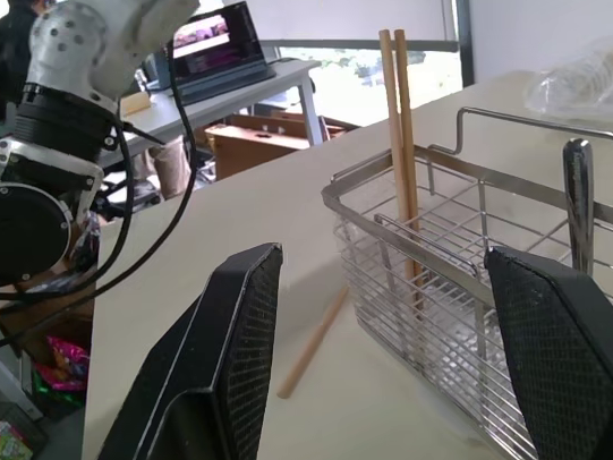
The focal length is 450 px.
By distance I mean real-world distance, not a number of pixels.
The distance of the spot at (x=428, y=371) from the spot at (x=76, y=113) is about 296 mm.
Of the spot at (x=428, y=371) and the spot at (x=483, y=420), the one farther from the camera is the spot at (x=428, y=371).
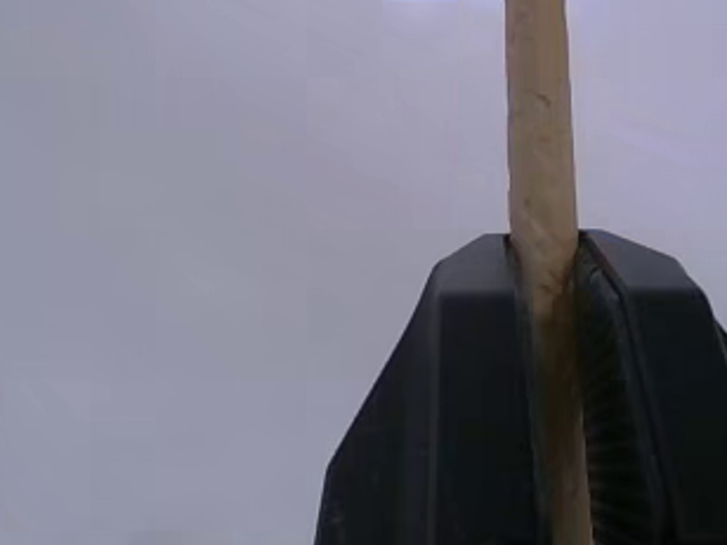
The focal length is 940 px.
The distance of the spot at (x=511, y=314) from the spot at (x=506, y=366) is about 6 mm.
